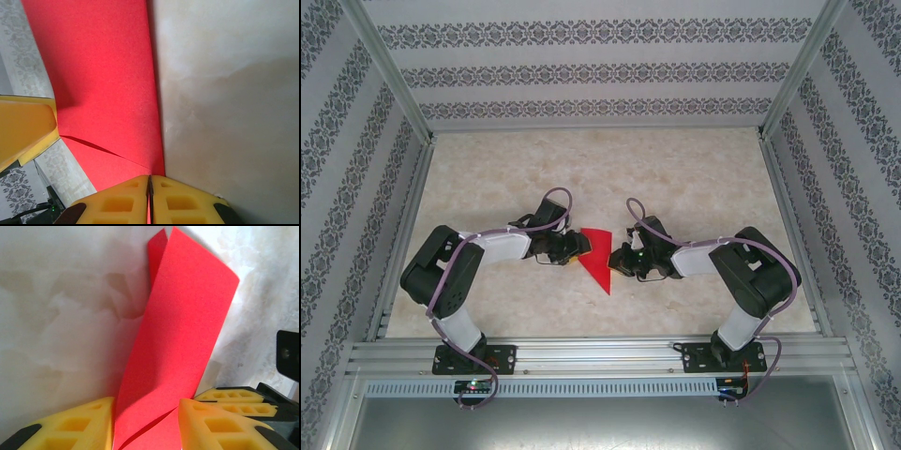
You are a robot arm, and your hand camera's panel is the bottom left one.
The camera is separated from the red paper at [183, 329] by 103 millimeters.
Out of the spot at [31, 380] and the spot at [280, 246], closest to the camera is the spot at [31, 380].
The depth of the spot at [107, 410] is 77 millimeters.
